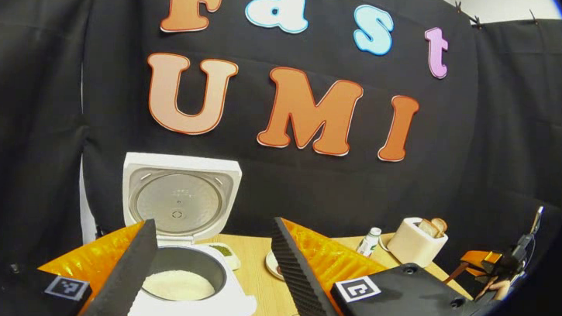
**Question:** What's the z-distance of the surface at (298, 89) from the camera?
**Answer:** Approx. 834 mm.

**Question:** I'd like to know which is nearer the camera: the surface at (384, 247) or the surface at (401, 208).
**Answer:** The surface at (384, 247).

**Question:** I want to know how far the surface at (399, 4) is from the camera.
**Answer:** Approx. 794 mm.

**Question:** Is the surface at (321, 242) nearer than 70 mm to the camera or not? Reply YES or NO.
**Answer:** NO.

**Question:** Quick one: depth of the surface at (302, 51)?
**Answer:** Approx. 805 mm.

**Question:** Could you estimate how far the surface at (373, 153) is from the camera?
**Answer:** Approx. 959 mm.

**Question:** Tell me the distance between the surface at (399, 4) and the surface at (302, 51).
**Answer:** Approx. 559 mm.

